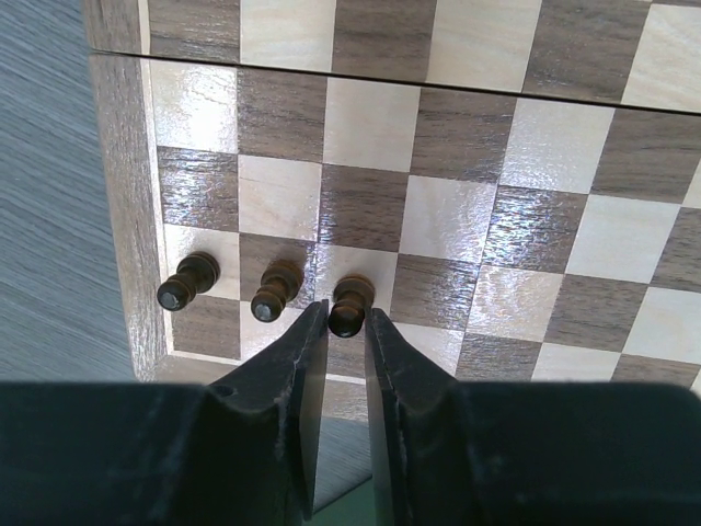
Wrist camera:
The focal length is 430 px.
Query: need distance pixel (114, 157) to pixel (483, 361)
Options: 16.3 centimetres | 8.7 centimetres | 30.4 centimetres | 56.6 centimetres
Result: 16.3 centimetres
Query: Estimate the real-world distance between pixel (586, 95) and pixel (102, 101).
Options: 24.0 centimetres | 11.0 centimetres | 7.5 centimetres | 16.3 centimetres
Result: 16.3 centimetres
Query: Range to pixel (487, 210)?
Options: 15.0 centimetres | 9.1 centimetres | 3.3 centimetres | 5.5 centimetres
Result: 15.0 centimetres
